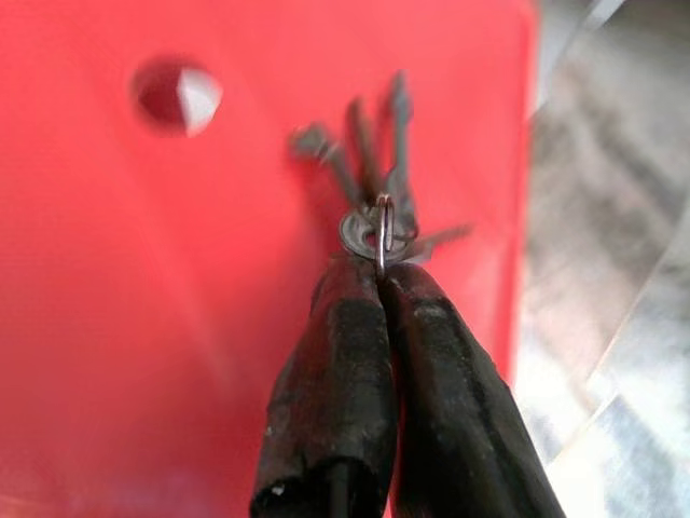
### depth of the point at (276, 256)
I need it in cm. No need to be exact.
About 12 cm.

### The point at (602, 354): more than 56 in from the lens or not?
No.

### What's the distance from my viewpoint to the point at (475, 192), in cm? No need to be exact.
About 14 cm.

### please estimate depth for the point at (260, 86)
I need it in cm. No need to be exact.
About 14 cm.

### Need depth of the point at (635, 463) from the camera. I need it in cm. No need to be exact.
About 58 cm.

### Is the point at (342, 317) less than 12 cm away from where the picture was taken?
Yes.

